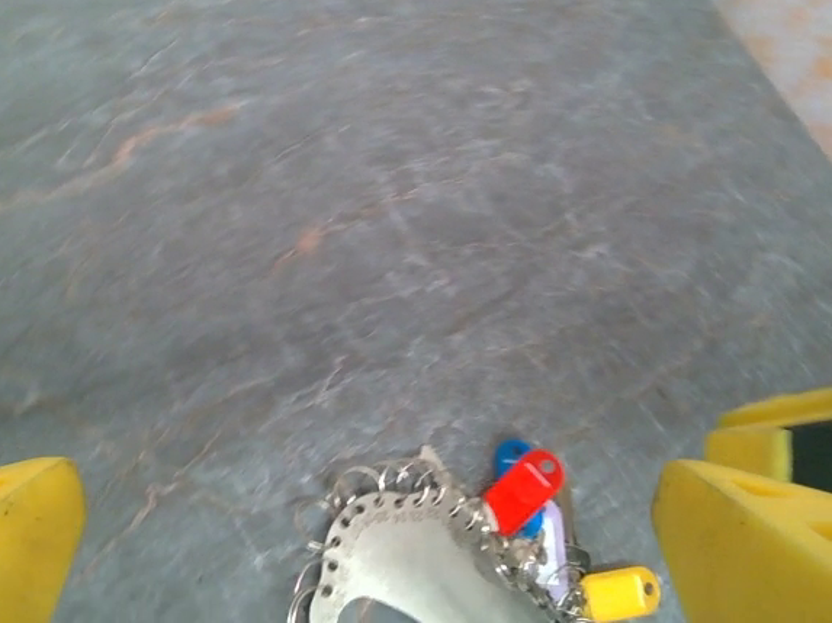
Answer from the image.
Longest side of the red tag — how long?

4.1 cm

Need depth of the red tag from the camera.

27.5 cm

Range to the yellow-orange key?

27.8 cm

Let me check the distance from the red tag located at (533, 481) to the yellow-orange key located at (626, 593).

7.4 cm

